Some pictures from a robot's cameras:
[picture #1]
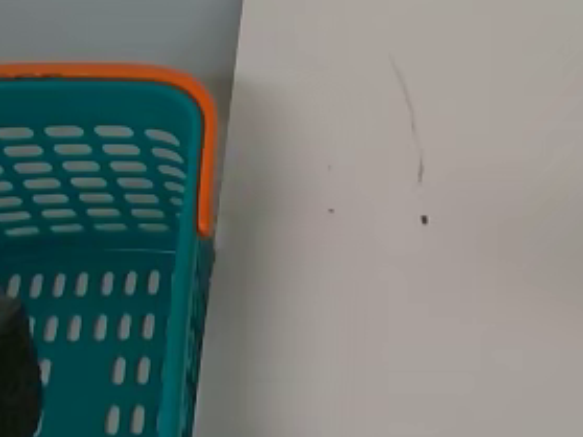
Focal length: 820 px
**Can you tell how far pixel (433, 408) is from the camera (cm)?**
Roughly 45.2cm

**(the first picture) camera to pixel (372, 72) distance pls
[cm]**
Roughly 57.2cm

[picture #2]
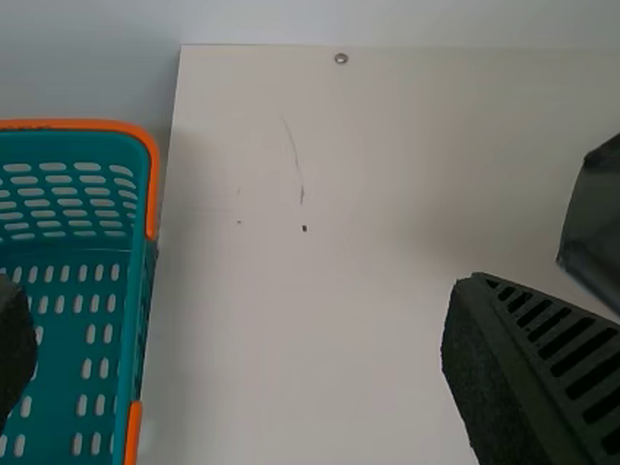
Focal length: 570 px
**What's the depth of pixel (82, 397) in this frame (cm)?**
Roughly 55.9cm

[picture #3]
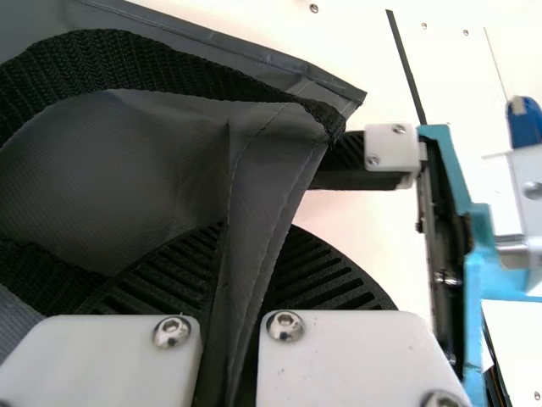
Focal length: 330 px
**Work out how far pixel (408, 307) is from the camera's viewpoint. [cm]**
Roughly 45.0cm

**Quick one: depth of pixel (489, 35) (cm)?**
Roughly 71.3cm

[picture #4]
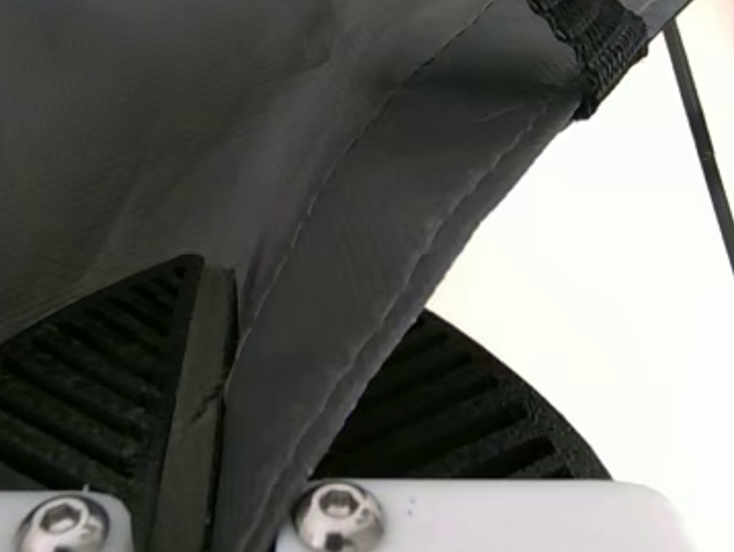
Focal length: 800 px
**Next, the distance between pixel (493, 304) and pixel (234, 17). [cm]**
Roughly 23.2cm

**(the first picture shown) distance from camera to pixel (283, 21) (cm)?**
Roughly 60.2cm

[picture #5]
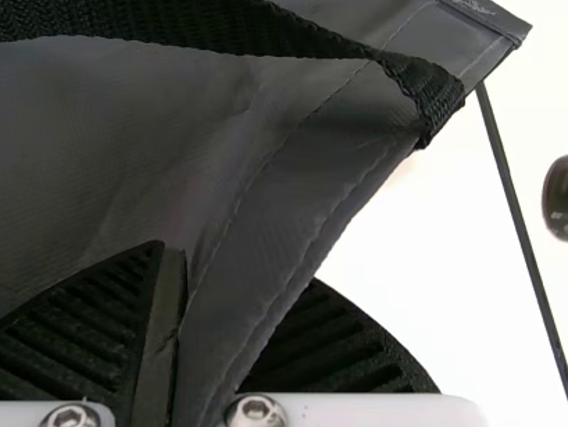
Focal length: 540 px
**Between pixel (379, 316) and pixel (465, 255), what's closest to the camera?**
Pixel (379, 316)

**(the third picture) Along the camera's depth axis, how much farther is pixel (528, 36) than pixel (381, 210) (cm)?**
Roughly 19.3cm

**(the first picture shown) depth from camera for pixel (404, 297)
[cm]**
Roughly 48.7cm

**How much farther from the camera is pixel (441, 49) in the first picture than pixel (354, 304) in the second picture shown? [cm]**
9.1cm

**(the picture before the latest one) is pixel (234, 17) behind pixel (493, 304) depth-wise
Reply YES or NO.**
NO

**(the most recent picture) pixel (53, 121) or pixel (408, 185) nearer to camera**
Pixel (53, 121)

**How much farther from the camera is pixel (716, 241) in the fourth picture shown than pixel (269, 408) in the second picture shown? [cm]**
10.7cm

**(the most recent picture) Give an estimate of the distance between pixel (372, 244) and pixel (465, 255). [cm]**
Roughly 11.0cm

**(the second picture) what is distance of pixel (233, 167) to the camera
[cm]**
Roughly 54.6cm

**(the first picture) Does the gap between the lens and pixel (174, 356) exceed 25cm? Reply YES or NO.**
YES

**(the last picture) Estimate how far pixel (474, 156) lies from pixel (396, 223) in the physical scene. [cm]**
Roughly 13.2cm

